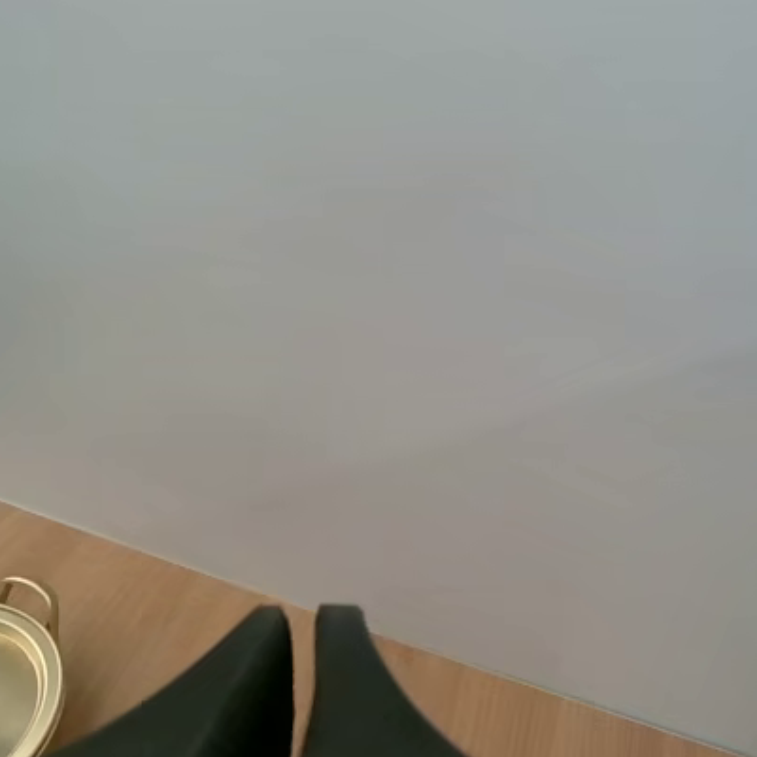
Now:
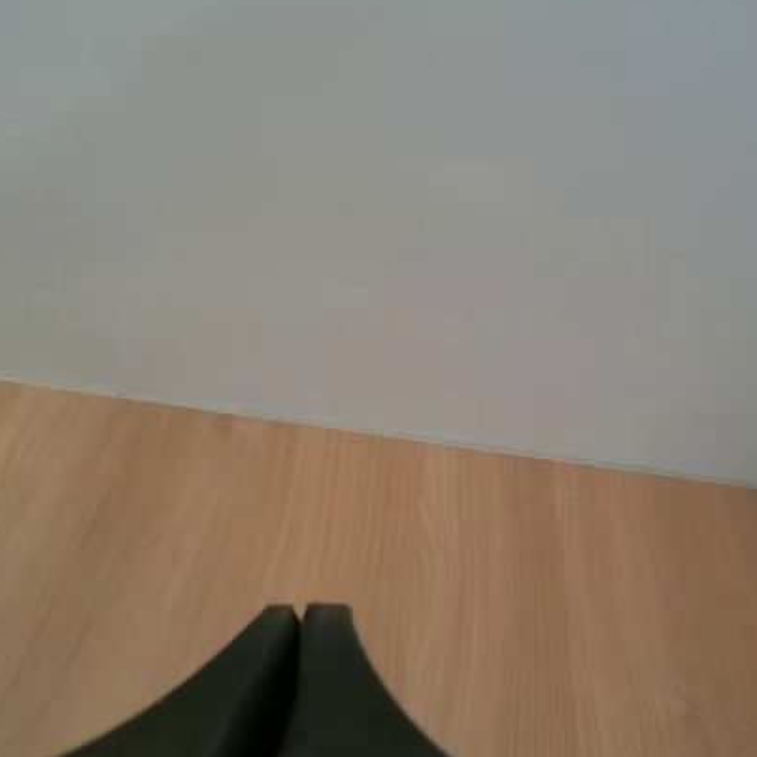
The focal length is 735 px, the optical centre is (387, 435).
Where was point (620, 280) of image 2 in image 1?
[727, 633]
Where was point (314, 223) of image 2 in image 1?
[497, 553]
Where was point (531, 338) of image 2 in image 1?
[653, 651]
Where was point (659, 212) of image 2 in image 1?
out of view
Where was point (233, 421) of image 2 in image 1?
[415, 651]
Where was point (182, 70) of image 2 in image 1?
[422, 460]
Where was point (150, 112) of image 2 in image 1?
[396, 476]
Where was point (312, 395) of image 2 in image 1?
[478, 646]
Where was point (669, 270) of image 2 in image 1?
out of view
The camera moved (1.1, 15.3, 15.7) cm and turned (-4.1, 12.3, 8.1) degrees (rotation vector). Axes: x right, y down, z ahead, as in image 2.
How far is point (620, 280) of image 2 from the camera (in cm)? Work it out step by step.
Same point in image 1: (727, 633)
Lens distortion: small
With the camera's turn undone = (727, 633) rotated by (4.1, -12.3, -8.1) degrees = (566, 531)
Parallax in y = 531 - 280 = 251 px
Pixels from centre = 531 - 435 = 96 px
Depth = (focal length * move down - pixels from centre * move ahead) / parallax = (735 * 15.3 - 96 * 15.7) / 251 = (11245.5 - 1507.2) / 251 = 9738.3 / 251 = 38.8 cm
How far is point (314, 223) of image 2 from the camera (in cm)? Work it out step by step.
Same point in image 1: (497, 553)
Lens distortion: small
With the camera's turn undone = (497, 553) rotated by (4.1, -12.3, -8.1) degrees = (350, 493)
Parallax in y = 493 - 223 = 270 px
Pixels from centre = 493 - 435 = 58 px
Depth = (focal length * move down - pixels from centre * move ahead) / parallax = (735 * 15.3 - 58 * 15.7) / 270 = (11245.5 - 910.6) / 270 = 10334.9 / 270 = 38.3 cm
